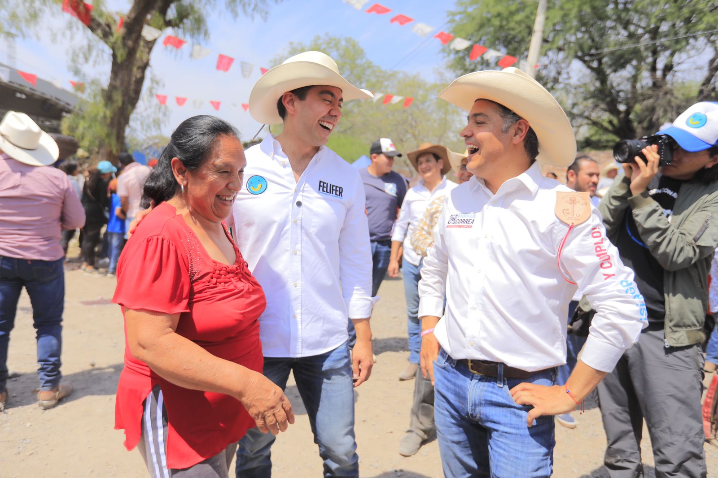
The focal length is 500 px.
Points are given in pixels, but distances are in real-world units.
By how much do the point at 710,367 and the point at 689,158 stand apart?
11.2 ft

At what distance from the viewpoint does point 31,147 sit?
4168 millimetres

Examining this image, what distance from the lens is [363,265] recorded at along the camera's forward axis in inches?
102

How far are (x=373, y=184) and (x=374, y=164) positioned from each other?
308 millimetres

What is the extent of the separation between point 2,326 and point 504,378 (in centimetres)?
410

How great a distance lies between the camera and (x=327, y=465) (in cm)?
234

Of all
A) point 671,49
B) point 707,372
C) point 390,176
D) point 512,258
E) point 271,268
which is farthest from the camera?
point 671,49

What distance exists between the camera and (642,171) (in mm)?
2346

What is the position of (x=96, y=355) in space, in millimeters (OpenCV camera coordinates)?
(-2945, 1313, 5570)

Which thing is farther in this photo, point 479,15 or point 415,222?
point 479,15

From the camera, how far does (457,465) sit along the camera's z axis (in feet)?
6.68

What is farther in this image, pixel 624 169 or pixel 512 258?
pixel 624 169

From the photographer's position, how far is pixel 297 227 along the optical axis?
2.33 metres

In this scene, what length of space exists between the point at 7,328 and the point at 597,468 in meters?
4.72

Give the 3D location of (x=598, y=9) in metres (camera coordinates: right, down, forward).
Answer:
(7.52, -7.20, 15.55)

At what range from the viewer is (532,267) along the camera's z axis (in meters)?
1.83

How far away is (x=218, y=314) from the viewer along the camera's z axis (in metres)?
1.72

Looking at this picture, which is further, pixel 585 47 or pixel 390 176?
pixel 585 47

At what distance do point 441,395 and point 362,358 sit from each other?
1.72 feet

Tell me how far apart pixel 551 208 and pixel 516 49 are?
17.1 meters

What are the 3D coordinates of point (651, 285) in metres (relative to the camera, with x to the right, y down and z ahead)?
(1.50, 0.24, 2.54)

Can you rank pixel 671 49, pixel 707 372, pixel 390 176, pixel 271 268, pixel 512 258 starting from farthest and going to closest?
1. pixel 671 49
2. pixel 390 176
3. pixel 707 372
4. pixel 271 268
5. pixel 512 258

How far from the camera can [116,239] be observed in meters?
9.34
